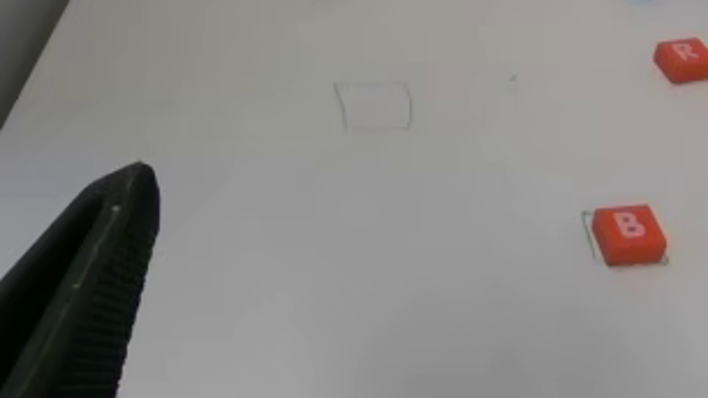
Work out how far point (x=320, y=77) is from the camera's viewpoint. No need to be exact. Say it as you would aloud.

Twenty inches

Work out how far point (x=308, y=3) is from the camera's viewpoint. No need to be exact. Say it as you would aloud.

Twenty-three inches

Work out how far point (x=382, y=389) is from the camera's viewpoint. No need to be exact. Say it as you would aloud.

Thirteen inches

